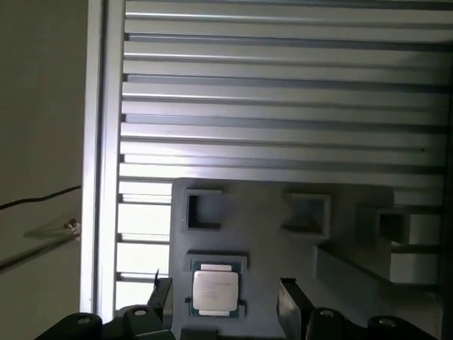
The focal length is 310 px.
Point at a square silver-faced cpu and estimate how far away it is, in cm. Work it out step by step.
Position in the image: (215, 289)
Edges: (192, 293), (238, 293)
Size in the image = 238 - 192 = 46 px
True size ≈ 4.3 cm
Depth = focal length · true size / size in the image = 310 · 4.3 / 46 = 29.0 cm
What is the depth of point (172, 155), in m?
0.310
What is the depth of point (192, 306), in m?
0.295
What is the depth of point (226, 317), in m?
0.296
